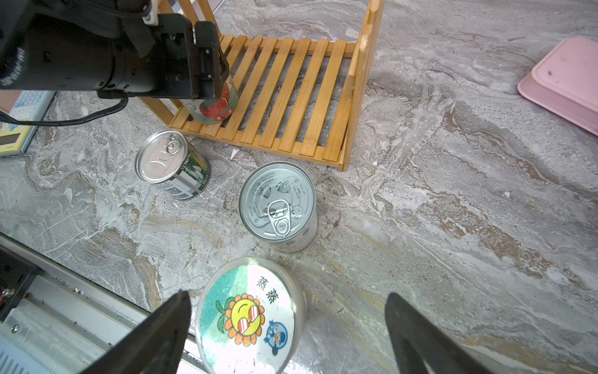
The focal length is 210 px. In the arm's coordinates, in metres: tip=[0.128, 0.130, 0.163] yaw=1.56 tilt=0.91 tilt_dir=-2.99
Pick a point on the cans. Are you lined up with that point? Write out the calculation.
Cans: pixel (277, 201)
Going straight down, the gripper lands at: (315, 293)
Gap right in the picture: about -0.026 m
Gap up in the picture: about 0.075 m
Picture right, in the arm's axes = (cos(yaw), sin(yaw)) = (cos(1.56), sin(1.56)) = (0.011, 1.000)
Picture up, in the arm's axes = (-sin(yaw), cos(yaw)) = (-1.000, 0.011)
Move = gap right * picture right + gap up * picture up = -0.026 * (0.011, 1.000) + 0.075 * (-1.000, 0.011) = (-0.075, -0.025) m
New position = tip + move = (0.128, 0.130) + (-0.075, -0.025) = (0.053, 0.105) m
Distance to move = sqrt((-0.075)^2 + (-0.025)^2) = 0.079 m
Lined up (within 0.02 m)? 0.079 >= 0.02, so no
